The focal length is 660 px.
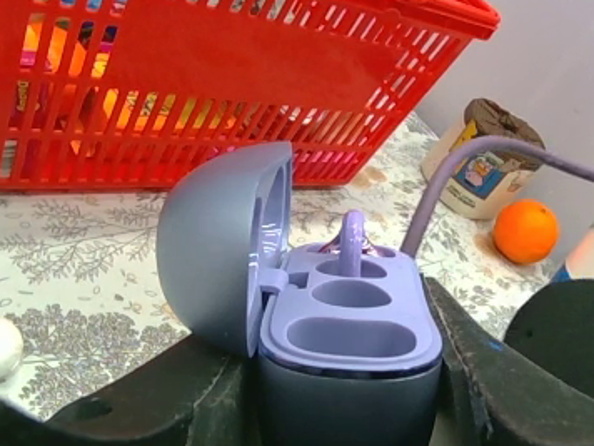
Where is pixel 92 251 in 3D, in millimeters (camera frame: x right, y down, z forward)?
(-149, 21, 494)

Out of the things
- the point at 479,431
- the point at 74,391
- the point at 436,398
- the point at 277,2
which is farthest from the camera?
the point at 277,2

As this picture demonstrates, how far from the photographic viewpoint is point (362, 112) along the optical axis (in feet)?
2.020

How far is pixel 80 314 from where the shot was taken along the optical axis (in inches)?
17.62

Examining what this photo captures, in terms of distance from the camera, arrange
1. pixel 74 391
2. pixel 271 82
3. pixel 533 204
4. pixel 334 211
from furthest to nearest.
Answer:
1. pixel 533 204
2. pixel 334 211
3. pixel 271 82
4. pixel 74 391

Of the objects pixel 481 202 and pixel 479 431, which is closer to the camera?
pixel 479 431

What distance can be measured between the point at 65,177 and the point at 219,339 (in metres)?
0.446

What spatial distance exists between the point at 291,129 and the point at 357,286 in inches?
18.94

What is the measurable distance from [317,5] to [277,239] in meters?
0.382

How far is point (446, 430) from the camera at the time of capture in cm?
9.8

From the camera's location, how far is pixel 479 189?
0.778m

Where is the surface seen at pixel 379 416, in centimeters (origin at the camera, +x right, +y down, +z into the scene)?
(1.1, 2.6, 8.9)

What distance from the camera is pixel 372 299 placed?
0.112 metres

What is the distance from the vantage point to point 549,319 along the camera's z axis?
0.229 m

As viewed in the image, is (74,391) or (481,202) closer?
(74,391)

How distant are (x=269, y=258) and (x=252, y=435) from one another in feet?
0.110

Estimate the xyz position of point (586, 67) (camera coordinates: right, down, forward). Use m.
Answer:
(0.382, -0.205, 0.828)

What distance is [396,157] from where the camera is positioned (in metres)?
0.848

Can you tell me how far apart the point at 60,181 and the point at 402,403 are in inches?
18.18

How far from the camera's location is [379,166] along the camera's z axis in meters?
0.806

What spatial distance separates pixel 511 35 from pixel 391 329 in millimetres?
910

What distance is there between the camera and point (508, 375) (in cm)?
8.9

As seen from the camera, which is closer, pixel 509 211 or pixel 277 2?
pixel 277 2
